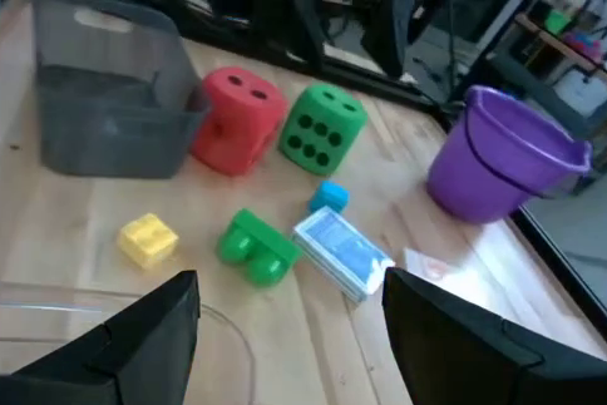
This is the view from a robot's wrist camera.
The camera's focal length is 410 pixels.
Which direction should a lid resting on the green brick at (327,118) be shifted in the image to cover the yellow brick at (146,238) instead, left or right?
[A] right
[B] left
[B] left
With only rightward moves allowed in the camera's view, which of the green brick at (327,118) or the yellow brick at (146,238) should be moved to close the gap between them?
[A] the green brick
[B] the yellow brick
[B] the yellow brick
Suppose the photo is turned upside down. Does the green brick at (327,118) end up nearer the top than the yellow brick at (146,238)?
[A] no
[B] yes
[A] no
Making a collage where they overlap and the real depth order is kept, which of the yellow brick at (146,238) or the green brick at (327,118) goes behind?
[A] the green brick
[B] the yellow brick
[A] the green brick
